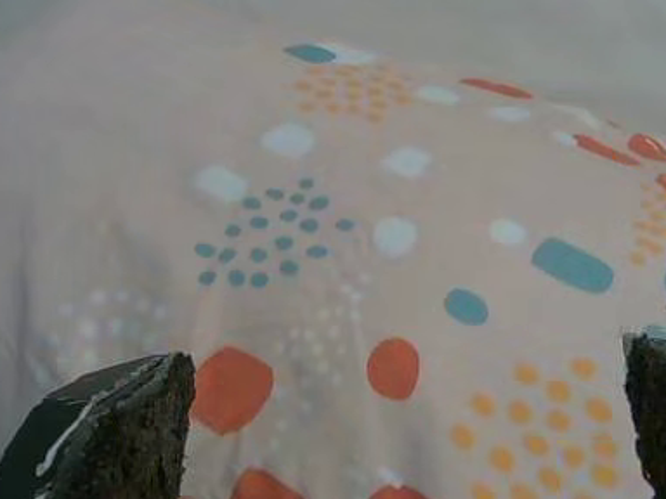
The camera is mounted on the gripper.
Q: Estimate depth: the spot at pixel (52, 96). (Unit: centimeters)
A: The camera is 35.7 centimeters from the spot at pixel (52, 96).
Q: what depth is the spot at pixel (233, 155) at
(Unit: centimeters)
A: Depth: 31.7 centimeters.
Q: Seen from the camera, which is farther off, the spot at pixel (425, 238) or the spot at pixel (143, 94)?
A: The spot at pixel (143, 94), I'd say.
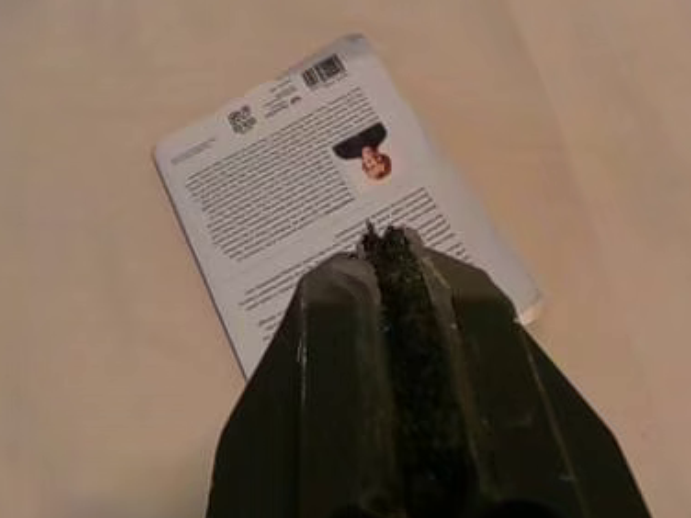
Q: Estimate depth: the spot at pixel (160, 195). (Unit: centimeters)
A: The camera is 41.5 centimeters from the spot at pixel (160, 195).
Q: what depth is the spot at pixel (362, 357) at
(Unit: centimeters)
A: Depth: 7.1 centimeters.
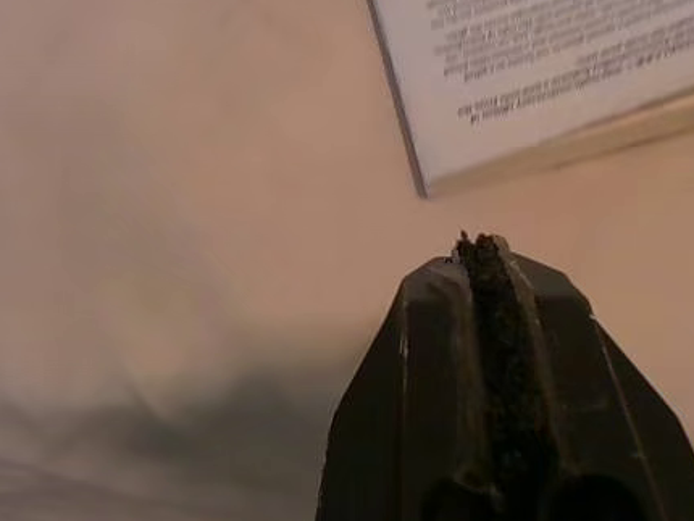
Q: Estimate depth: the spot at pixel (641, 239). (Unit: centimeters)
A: The camera is 16.9 centimeters from the spot at pixel (641, 239).
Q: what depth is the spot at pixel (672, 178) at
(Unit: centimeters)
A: Depth: 17.2 centimeters.
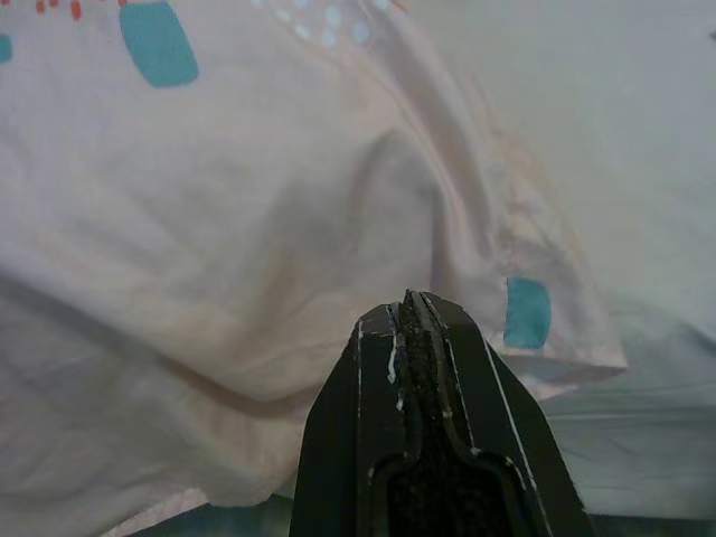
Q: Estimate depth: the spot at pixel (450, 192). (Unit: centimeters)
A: The camera is 18.8 centimeters from the spot at pixel (450, 192).
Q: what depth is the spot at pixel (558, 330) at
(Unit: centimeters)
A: Depth: 19.6 centimeters.
